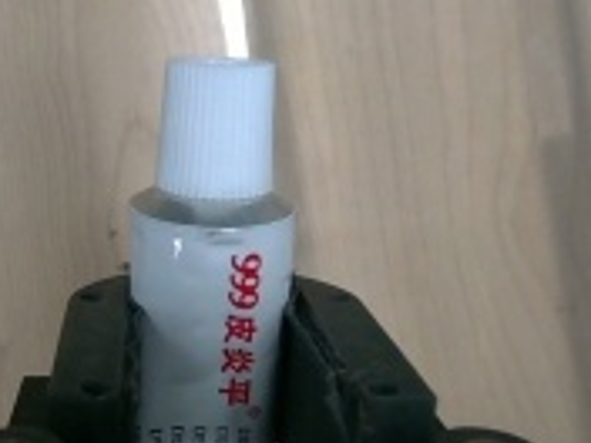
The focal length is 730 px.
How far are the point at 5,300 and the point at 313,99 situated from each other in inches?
3.77

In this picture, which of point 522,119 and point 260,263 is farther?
point 522,119

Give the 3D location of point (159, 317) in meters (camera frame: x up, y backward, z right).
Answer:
(-0.012, -0.091, -0.017)

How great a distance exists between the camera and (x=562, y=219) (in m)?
0.211

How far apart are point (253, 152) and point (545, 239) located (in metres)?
0.136

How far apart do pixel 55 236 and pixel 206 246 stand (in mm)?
104

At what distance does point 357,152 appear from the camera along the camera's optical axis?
200mm

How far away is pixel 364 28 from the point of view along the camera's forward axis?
0.204 m

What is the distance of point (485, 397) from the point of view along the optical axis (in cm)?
20.2

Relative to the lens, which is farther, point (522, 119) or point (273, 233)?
point (522, 119)

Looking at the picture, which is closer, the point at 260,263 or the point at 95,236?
the point at 260,263

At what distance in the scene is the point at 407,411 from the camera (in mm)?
77

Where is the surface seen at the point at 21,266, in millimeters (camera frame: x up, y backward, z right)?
(-11, -177, -70)

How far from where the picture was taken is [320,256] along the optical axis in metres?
0.196

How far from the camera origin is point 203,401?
3.59 inches

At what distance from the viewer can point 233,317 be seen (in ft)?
0.298

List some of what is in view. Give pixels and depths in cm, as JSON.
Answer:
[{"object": "tube", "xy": [209, 394], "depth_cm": 9.1}]

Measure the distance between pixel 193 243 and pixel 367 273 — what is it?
11.4 cm
